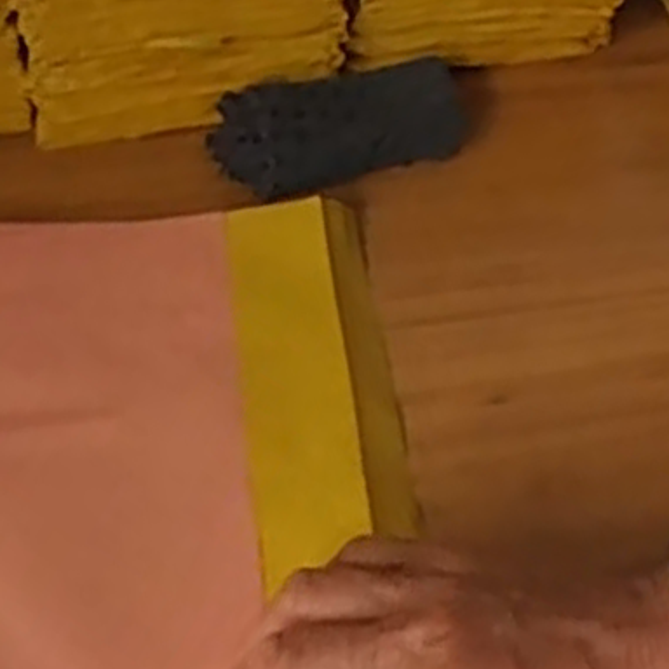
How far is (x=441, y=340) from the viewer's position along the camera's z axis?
47.6cm

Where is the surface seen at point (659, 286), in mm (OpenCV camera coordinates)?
(137, -20, 496)

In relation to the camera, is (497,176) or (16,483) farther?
(497,176)

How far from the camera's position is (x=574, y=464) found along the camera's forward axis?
43.9cm

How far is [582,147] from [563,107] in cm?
2.8

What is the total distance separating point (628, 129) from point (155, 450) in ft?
0.902

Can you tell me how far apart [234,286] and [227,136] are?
86 millimetres

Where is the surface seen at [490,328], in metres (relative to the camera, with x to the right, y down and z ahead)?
(0.063, -0.003, 0.481)

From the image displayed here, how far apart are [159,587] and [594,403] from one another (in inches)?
6.74

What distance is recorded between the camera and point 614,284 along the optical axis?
19.59 inches

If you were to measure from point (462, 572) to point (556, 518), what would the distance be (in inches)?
3.79

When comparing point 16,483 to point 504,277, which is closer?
point 16,483

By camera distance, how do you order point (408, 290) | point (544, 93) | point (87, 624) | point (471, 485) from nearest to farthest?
point (87, 624) < point (471, 485) < point (408, 290) < point (544, 93)

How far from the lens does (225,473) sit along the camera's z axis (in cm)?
42.7

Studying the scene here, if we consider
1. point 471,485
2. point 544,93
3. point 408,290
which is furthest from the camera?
point 544,93

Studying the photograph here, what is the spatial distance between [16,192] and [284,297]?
0.148 m

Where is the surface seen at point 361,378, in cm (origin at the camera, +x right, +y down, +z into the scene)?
(1.1, 1.6, 45.5)

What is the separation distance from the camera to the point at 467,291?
0.494 metres

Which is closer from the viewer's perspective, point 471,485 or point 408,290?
point 471,485

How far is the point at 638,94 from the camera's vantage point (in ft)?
1.883

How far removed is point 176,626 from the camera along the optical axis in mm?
391

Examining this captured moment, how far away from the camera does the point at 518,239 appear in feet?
1.684

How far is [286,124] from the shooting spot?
51.6 centimetres
